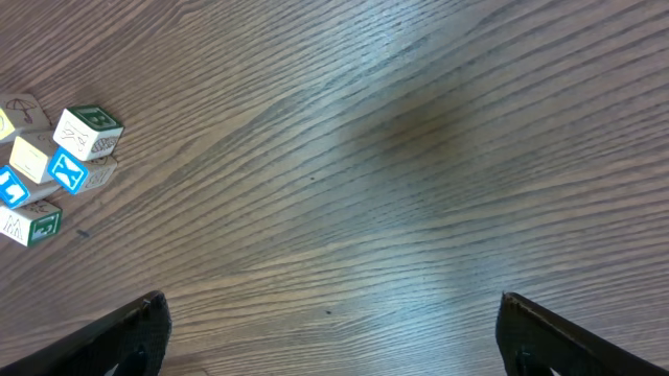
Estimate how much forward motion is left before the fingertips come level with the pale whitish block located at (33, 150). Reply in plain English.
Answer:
18.1 cm or so.
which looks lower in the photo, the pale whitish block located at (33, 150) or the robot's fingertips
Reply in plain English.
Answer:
The robot's fingertips are lower in the photo.
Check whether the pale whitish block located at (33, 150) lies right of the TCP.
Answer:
Nope
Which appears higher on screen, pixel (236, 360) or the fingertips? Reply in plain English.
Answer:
In the photo, the fingertips appear higher than pixel (236, 360).
